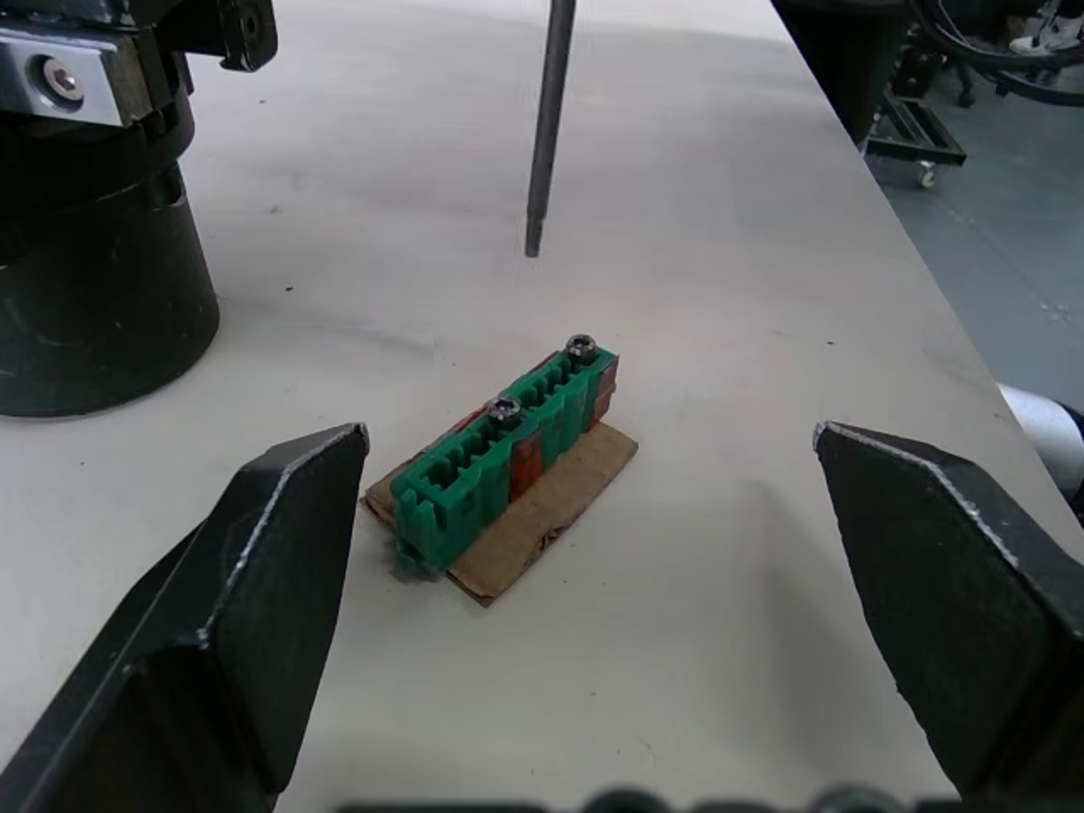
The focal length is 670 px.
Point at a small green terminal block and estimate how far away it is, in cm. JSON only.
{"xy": [492, 458], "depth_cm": 10.0}
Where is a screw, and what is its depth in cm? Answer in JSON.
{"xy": [581, 346], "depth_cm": 11.9}
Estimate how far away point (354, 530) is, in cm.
10.5
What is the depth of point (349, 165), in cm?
20.0
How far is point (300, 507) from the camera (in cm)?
7.5
